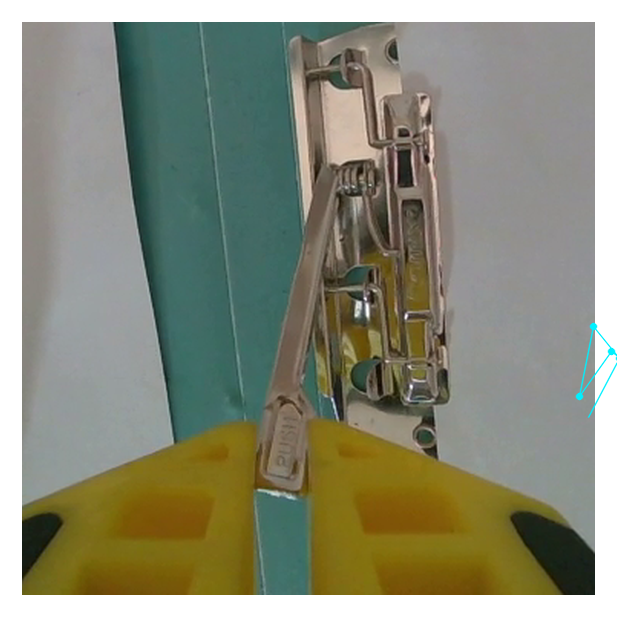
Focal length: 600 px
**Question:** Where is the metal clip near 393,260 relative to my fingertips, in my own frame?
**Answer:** Right by 1.0 inches, up by 0.2 inches and forward by 2.0 inches.

